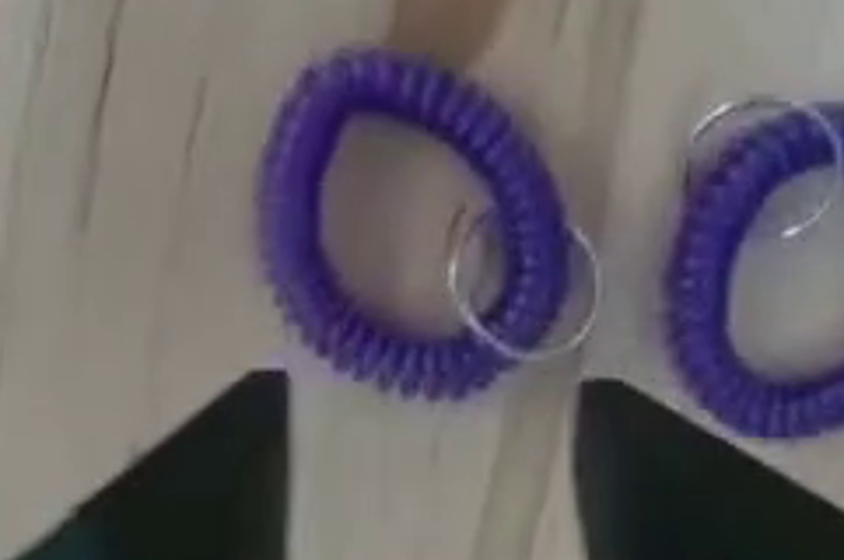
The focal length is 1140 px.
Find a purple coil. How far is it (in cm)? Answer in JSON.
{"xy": [768, 407], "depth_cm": 18.0}
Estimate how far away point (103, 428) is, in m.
0.174
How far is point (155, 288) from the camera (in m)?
0.172
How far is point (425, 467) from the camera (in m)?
0.181
